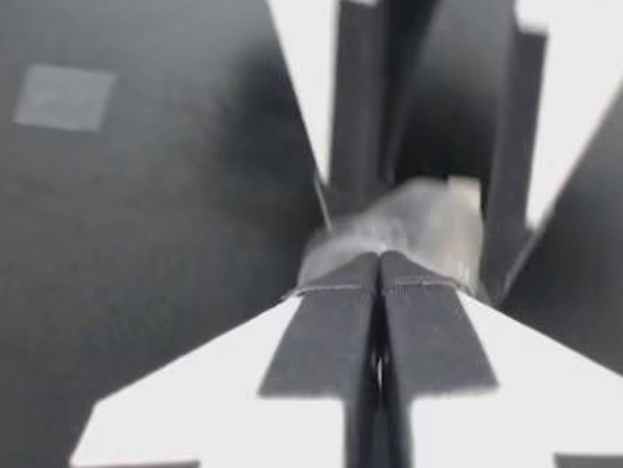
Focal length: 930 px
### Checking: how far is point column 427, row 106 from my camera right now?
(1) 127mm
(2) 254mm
(2)

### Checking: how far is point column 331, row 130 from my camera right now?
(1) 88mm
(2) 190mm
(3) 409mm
(2)

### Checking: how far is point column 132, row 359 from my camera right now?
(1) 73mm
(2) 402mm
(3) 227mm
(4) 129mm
(3)

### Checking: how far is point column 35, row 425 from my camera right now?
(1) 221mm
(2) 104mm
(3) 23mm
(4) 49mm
(1)

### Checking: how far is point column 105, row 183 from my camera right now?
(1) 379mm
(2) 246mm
(2)

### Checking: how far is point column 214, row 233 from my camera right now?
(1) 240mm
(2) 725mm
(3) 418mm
(1)

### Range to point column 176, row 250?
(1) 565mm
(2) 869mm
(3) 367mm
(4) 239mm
(4)

